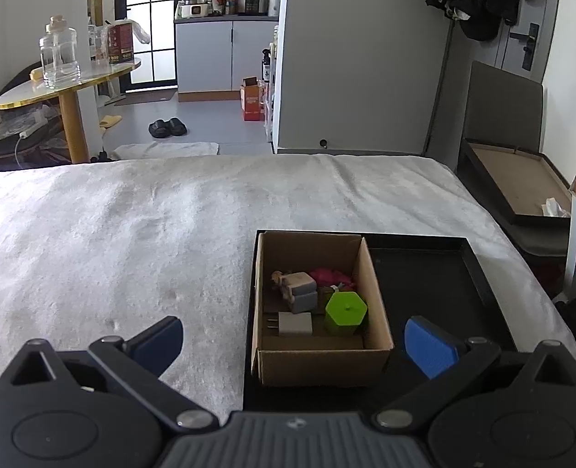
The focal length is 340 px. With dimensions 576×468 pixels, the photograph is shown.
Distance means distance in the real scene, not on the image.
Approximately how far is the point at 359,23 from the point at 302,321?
1.539 meters

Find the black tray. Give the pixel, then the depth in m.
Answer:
(474, 262), 0.544 m

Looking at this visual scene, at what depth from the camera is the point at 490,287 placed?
487mm

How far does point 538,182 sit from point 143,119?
2509mm

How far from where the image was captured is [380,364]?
0.339m

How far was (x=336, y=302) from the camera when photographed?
0.426 m

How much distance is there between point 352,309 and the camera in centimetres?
41.9

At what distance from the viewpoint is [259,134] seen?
212.4 centimetres

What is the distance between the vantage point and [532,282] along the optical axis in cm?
53.2

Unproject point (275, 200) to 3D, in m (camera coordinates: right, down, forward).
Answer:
(-0.027, -0.072, 0.724)

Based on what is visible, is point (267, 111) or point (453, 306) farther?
point (267, 111)

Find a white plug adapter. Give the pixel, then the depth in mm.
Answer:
[295, 324], 432 mm

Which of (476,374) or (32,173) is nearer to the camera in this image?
(476,374)

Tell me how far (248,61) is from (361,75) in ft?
4.274

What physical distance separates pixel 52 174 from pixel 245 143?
4.455 feet

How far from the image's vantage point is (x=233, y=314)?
463mm

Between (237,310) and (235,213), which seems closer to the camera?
(237,310)

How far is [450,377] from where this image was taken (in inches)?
2.81

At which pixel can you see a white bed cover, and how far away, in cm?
(116, 230), 60.8 cm

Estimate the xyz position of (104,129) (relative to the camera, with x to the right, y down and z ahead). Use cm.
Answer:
(-132.7, -75.9, 212.8)

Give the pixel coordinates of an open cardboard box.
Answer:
(373, 299)
